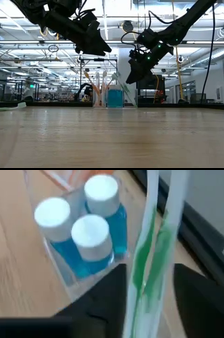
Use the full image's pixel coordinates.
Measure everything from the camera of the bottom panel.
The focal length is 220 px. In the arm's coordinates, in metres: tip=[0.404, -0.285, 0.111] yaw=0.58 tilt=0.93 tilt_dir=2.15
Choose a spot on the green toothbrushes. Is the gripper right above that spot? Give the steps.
Green toothbrushes: at (152, 212)
Going straight down, the gripper lands at: (141, 317)
Gap right in the image ≈ 0.003 m
Gap up in the image ≈ 0.028 m
Image right, in the arm's axes = (cos(yaw), sin(yaw)) = (cos(0.58), sin(0.58)) = (0.836, 0.548)
Image up, in the arm's axes = (-sin(yaw), cos(yaw)) = (-0.548, 0.836)
Move = gap right × image right + gap up × image up = 0.003 × (0.836, 0.548) + 0.028 × (-0.548, 0.836) = (-0.013, 0.025) m
New position = tip + move = (0.404, -0.285) + (-0.013, 0.025) = (0.391, -0.260) m
Length of the move = √((-0.013)² + 0.025²) = 0.028 m
Lined up (within 0.02 m)? 0.028 ≥ 0.02, so no
